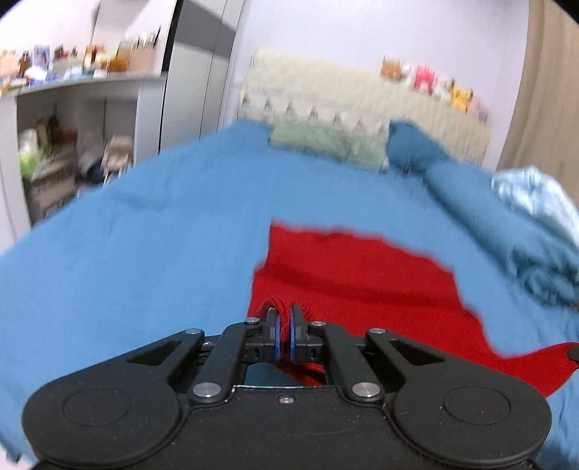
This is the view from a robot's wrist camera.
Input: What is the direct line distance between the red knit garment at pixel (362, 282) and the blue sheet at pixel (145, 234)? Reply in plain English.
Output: 0.42 m
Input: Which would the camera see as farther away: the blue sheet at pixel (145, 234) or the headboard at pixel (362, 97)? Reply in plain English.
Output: It's the headboard.
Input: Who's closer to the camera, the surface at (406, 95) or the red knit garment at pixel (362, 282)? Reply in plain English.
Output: The red knit garment at pixel (362, 282) is closer to the camera.
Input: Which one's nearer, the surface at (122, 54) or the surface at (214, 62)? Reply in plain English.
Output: The surface at (122, 54) is nearer the lens.
